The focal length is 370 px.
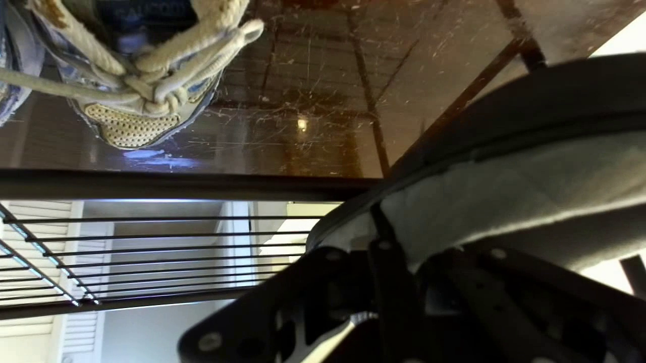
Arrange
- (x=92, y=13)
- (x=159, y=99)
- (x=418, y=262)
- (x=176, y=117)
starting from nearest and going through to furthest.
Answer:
(x=418, y=262), (x=92, y=13), (x=159, y=99), (x=176, y=117)

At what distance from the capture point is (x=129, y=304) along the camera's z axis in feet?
1.32

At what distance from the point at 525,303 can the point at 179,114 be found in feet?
0.83

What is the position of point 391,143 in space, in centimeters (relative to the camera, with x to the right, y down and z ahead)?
(8.6, -5.2, 47.9)

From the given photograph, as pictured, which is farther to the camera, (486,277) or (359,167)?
(359,167)

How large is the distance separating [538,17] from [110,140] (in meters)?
0.37

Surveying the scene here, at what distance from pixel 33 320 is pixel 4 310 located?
48.63 inches

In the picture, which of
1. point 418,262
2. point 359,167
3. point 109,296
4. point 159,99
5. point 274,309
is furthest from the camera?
point 359,167

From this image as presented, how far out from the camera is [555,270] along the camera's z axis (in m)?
0.11

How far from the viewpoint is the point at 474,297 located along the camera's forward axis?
9.3 cm

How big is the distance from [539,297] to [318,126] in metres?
0.33

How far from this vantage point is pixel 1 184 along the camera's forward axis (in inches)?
6.13

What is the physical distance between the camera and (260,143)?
0.43 m

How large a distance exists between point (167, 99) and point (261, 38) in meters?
0.13

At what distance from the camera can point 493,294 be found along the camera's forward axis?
9.4cm

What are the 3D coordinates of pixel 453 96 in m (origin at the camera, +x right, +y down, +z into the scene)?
(0.141, -0.095, 0.404)

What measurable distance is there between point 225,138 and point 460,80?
0.26 m

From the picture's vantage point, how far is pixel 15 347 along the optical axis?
1.23 metres

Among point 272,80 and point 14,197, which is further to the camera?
point 272,80

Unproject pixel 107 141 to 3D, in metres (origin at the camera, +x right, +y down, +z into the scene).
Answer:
(-0.169, -0.033, 0.288)

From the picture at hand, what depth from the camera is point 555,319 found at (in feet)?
0.34

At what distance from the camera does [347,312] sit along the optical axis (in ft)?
0.41
